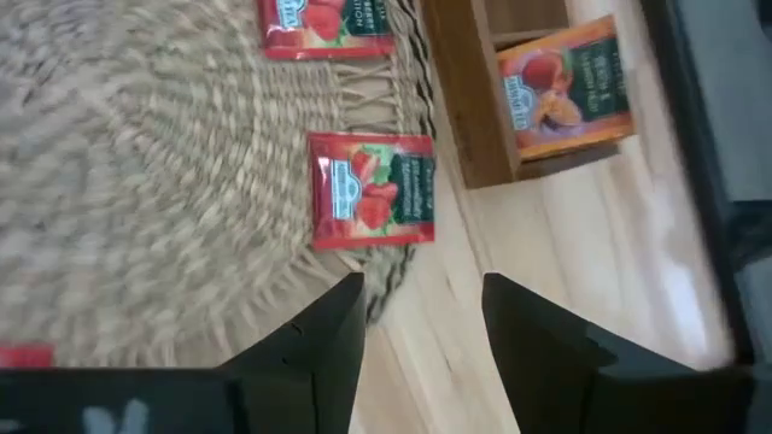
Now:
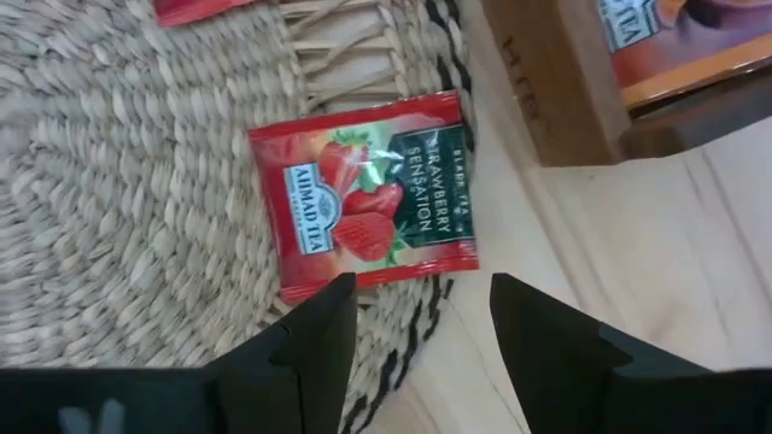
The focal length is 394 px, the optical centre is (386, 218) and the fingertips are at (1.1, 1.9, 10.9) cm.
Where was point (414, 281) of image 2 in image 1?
[394, 247]
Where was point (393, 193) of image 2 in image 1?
[393, 188]
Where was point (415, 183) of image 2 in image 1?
[404, 185]
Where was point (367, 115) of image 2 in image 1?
[380, 139]
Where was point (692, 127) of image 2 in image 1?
[547, 168]
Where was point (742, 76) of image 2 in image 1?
[561, 154]
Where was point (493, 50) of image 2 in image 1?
[447, 120]
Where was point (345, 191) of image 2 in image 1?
[365, 181]
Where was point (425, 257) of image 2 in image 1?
[403, 232]
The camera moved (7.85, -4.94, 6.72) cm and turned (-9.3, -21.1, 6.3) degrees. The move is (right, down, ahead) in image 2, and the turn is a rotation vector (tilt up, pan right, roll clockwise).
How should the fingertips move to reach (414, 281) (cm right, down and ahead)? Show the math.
In image 1: (394, 247)
Lens distortion: small
With the camera's turn undone = (394, 247) rotated by (9.3, 21.1, -6.3) degrees = (547, 172)
Parallax in x = 547 - 414 = 133 px
Pixels from centre = 547 - 386 = 161 px
Depth = (focal length × move right - pixels from centre × move ahead) / parallax = (394 × 7.85 - 161 × 6.72) / 133 = (3092.9 - 1081.92) / 133 = 2010.98 / 133 = 15.1 cm
Right of the camera = (x - centre x) × depth / focal length = (414 - 386) × 15.1 / 394 = 1.1 cm
Down from the camera = (y - centre y) × depth / focal length = (281 - 218) × 15.1 / 394 = 2.4 cm
Offset = (right, down, depth) - fingertips = (1.1, 2.4, 15.1) - (1.1, 1.9, 10.9) = (0.0, 0.5, 4.2) cm
Is that point where the fingertips would close? no
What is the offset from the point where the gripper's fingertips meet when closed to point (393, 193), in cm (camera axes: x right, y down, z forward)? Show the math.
In image 1: (393, 188)
Lens distortion: small
With the camera's turn undone = (393, 188) rotated by (9.3, 21.1, -6.3) degrees = (541, 107)
Parallax in x = 541 - 393 = 148 px
Pixels from centre = 541 - 386 = 155 px
Depth = (focal length × move right - pixels from centre × move ahead) / parallax = (394 × 7.85 - 155 × 6.72) / 148 = (3092.9 - 1041.6) / 148 = 2051.3 / 148 = 13.9 cm
Right of the camera = (x - centre x) × depth / focal length = (393 - 386) × 13.9 / 394 = 0.2 cm
Down from the camera = (y - centre y) × depth / focal length = (193 - 218) × 13.9 / 394 = -0.9 cm
Offset = (right, down, depth) - fingertips = (0.2, -0.9, 13.9) - (1.1, 1.9, 10.9) = (-0.9, -2.8, 3.0) cm
Is that point where the fingertips would close? no
